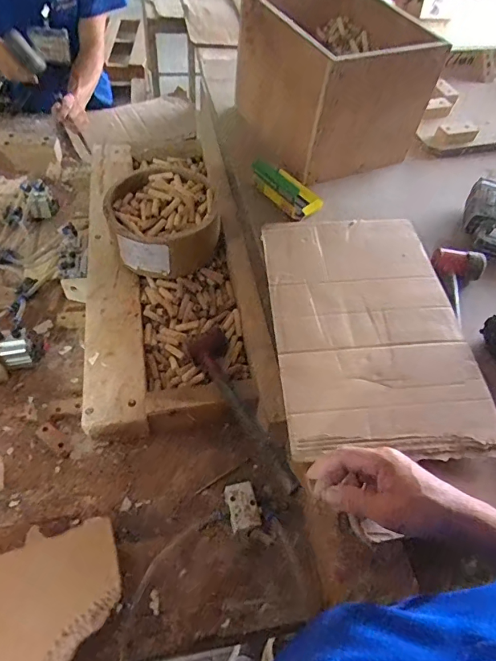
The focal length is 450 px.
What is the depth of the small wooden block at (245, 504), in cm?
67.6
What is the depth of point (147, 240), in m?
0.85
